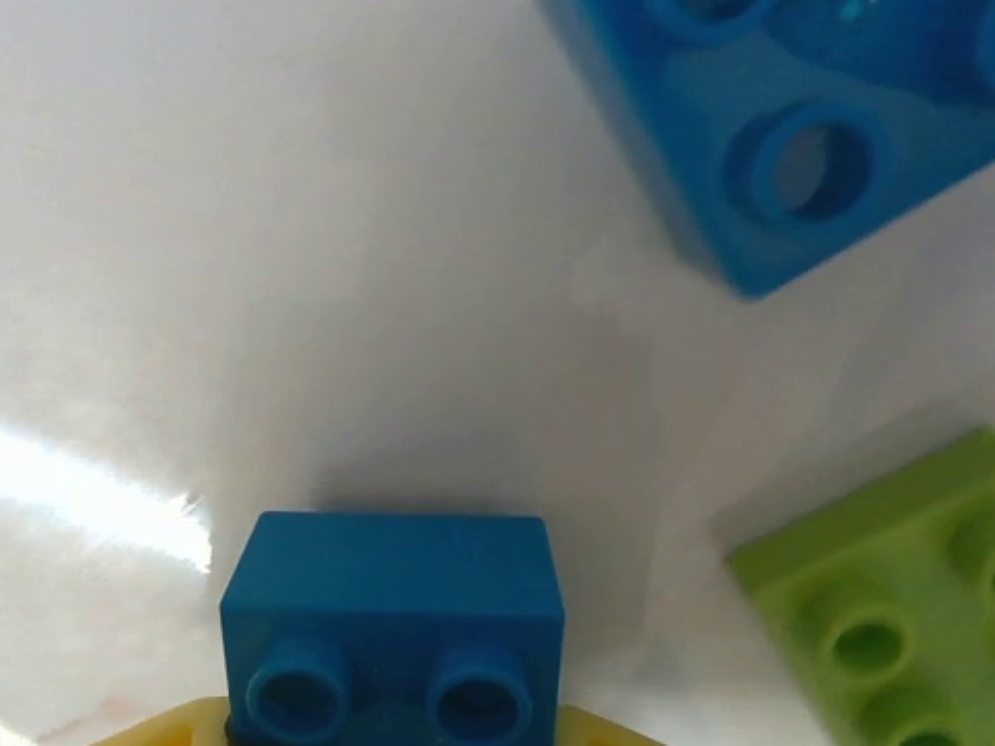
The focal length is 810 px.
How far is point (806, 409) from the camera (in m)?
0.09
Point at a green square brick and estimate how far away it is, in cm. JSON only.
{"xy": [901, 596], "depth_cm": 8.3}
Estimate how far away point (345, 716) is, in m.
0.07
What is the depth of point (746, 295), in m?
0.07
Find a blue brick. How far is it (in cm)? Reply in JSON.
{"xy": [392, 641], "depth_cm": 7.3}
